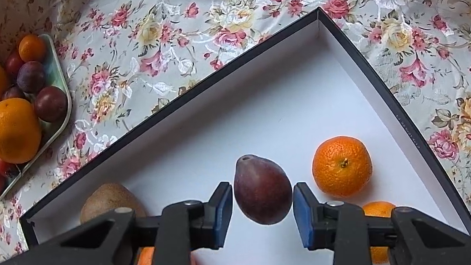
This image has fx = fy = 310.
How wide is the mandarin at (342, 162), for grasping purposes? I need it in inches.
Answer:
1.6
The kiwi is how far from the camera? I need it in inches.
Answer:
8.1
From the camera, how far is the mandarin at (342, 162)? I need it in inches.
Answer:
7.6
